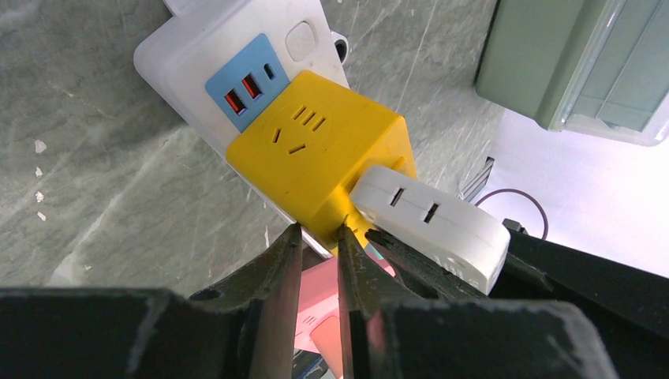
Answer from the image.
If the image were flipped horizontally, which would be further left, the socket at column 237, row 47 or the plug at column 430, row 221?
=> The plug
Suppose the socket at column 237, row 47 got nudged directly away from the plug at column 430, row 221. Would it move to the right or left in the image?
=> Left
